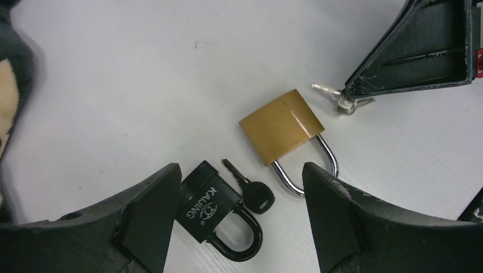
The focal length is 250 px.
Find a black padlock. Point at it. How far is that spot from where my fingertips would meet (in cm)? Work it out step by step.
Where the fingertips would meet: pixel (242, 168), depth ≈ 14.9 cm
Black padlock: pixel (210, 198), depth ≈ 20.8 cm
Forward = object depth − fingertip depth = 20.8 − 14.9 = 5.9 cm
Right of the fingertips ≈ -2.8 cm
Down from the fingertips ≈ 3.3 cm
Straight-line distance = √(forward² + right² + down²) = √(5.9² + (-2.8)² + 3.3²) = 7.3 cm
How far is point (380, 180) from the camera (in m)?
0.232
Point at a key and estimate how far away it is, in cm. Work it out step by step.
Pixel: (258, 197)
Opposite edges: (222, 161), (269, 208)
Apparent span = √((269 − 222)² + (208 − 161)²) = 66 px
True span ≈ 6.3 cm
Distance from the camera = focal length × true span / apparent span = 250 × 6.3 / 66 = 23.9 cm
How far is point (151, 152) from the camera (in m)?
0.247
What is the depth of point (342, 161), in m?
0.237
